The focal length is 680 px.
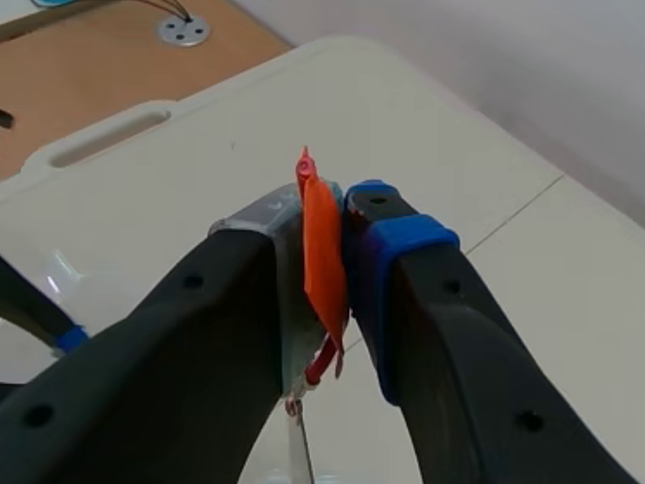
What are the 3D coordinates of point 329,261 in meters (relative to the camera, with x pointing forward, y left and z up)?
(0.114, -0.001, -0.003)

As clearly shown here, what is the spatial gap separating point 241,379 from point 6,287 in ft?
0.711

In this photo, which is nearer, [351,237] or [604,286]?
[351,237]

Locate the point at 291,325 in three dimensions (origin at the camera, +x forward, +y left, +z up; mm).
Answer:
(116, 5, -14)

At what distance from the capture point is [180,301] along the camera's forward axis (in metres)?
0.088

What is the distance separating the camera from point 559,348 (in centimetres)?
46.8

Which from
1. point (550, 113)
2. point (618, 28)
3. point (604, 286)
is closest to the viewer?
point (604, 286)

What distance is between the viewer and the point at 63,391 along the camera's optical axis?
2.84 inches

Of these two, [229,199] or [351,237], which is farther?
[229,199]

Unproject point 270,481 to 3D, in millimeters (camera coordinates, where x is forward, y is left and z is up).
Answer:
(407, 28, -137)

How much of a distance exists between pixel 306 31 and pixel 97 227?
0.555 metres

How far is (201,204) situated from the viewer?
53.1 cm

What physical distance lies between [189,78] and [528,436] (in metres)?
0.939

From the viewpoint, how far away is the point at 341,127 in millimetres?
589

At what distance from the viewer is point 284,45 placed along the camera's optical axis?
100.3 centimetres

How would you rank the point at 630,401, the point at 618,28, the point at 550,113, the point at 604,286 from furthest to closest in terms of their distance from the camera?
1. the point at 550,113
2. the point at 618,28
3. the point at 604,286
4. the point at 630,401

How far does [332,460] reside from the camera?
1.373 feet

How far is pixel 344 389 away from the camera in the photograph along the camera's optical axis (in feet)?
1.462

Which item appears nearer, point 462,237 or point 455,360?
point 455,360

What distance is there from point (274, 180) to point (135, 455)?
48.0cm

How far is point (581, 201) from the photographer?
0.550 meters

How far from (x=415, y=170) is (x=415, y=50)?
317 millimetres

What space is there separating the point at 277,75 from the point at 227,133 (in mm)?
88
